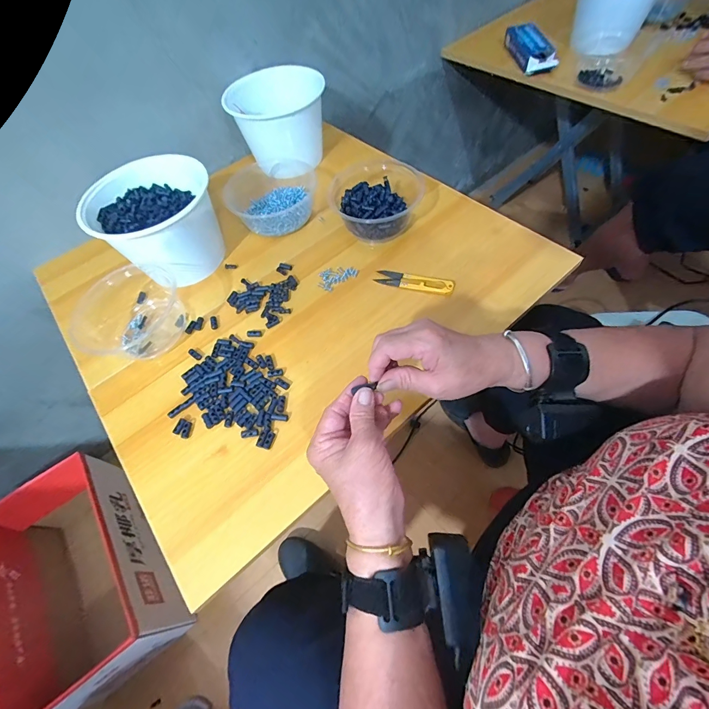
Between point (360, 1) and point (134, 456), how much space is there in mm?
762

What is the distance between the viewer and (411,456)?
809 millimetres

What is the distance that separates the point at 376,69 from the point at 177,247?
54.0 centimetres

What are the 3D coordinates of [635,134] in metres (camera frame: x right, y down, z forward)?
(0.544, -0.426, 0.677)

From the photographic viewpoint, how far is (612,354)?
298 mm

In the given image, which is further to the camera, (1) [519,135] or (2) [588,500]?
(1) [519,135]

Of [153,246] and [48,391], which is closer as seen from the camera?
[153,246]

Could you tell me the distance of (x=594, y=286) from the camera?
0.896m

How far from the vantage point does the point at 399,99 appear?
2.455 ft

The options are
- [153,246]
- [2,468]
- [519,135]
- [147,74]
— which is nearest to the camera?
[153,246]

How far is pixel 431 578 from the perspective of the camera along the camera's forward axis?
0.857ft

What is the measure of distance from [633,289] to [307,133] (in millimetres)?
863

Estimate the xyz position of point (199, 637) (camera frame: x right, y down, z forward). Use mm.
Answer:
(-300, 547, 675)

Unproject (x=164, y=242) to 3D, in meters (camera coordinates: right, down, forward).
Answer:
(-0.241, -0.143, 0.444)

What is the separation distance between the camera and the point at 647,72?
1.785 ft

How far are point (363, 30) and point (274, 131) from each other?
0.263 metres

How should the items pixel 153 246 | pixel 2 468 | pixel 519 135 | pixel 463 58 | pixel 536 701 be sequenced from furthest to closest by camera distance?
pixel 519 135 > pixel 2 468 > pixel 463 58 > pixel 153 246 > pixel 536 701

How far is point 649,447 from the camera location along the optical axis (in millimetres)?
225

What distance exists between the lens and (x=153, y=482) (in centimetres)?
36.5

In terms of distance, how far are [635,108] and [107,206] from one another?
79.9cm

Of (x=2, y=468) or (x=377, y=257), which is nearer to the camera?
(x=377, y=257)

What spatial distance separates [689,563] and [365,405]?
202mm

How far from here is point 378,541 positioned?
246 millimetres
